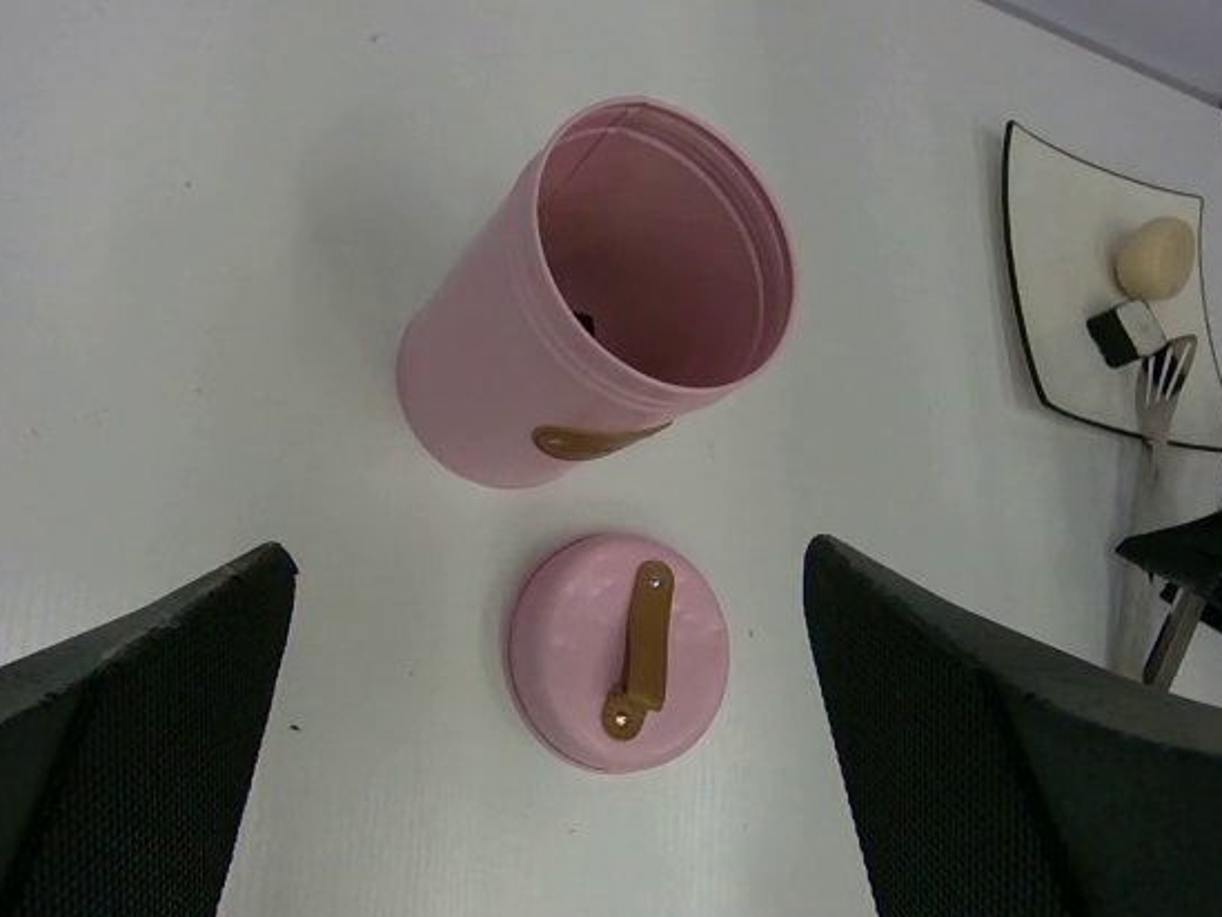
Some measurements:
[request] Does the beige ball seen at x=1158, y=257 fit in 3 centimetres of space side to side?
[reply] nope
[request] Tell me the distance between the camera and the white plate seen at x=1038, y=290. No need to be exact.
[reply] 61 centimetres
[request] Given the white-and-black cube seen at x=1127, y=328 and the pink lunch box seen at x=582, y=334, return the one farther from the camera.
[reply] the white-and-black cube
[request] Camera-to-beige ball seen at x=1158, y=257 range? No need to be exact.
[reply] 61 centimetres
